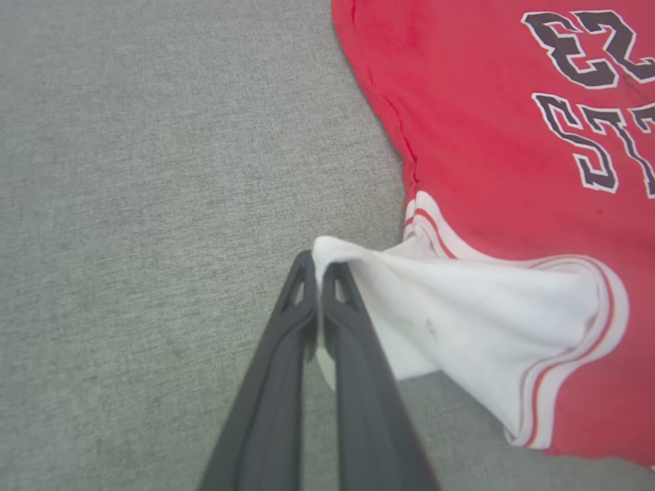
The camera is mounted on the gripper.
How far from the camera would you say point (457, 217) is, in mm?
=> About 158mm
What's the distance to point (158, 251) from the camera position, in mm?
=> About 148mm
the depth at point (349, 159), in mm?
=> About 170mm
Between point (55, 142) and point (584, 432), what's closest to the camera?
=> Point (584, 432)
does point (69, 236) exceed 71mm in distance from the camera
=> Yes
How far off is point (497, 384) from whoever took this picture, in mm?
=> About 129mm
